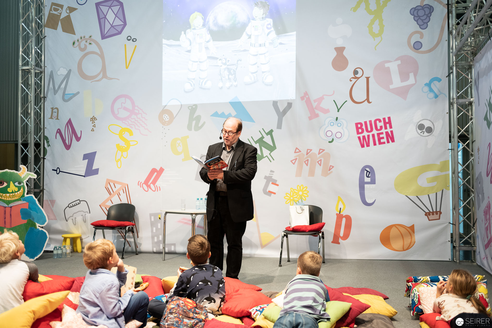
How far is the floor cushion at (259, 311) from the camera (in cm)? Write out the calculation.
Edges: (268, 304), (254, 320)
Actual size ~ 14.3 cm
Size in pixels = sqrt((268 - 254)**2 + (320 - 304)**2) = 21 px
Focal length ~ 360 px
Distance = focal length * actual size / size in pixels = 360 * 14.3 / 21 = 245.1 cm
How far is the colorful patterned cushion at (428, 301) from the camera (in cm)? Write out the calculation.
Edges: (427, 286), (427, 313)
Actual size ~ 18.8 cm
Size in pixels = 313 - 286 = 27 px
Distance = focal length * actual size / size in pixels = 360 * 18.8 / 27 = 250.7 cm
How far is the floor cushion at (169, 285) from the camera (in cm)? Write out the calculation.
Edges: (169, 276), (168, 293)
Actual size ~ 13.5 cm
Size in pixels = sqrt((169 - 168)**2 + (293 - 276)**2) = 17 px
Distance = focal length * actual size / size in pixels = 360 * 13.5 / 17 = 285.9 cm
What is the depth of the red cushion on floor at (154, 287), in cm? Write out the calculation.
Edges: (143, 291), (164, 291)
Actual size ~ 16.4 cm
Size in pixels = 164 - 143 = 21 px
Distance = focal length * actual size / size in pixels = 360 * 16.4 / 21 = 281.1 cm
